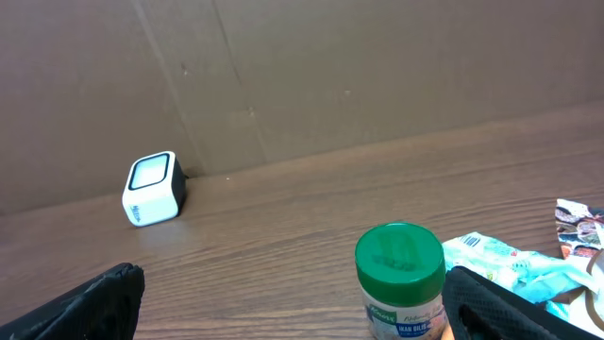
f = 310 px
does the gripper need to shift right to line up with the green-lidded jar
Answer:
yes
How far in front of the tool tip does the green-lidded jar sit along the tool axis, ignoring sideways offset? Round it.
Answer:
11 centimetres
